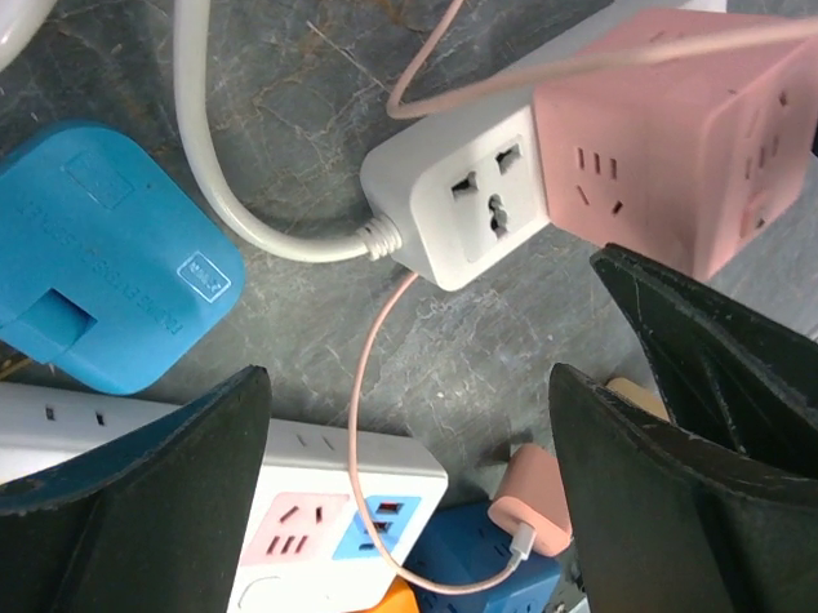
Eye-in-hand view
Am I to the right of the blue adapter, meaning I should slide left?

Yes.

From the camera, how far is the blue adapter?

0.137 m.

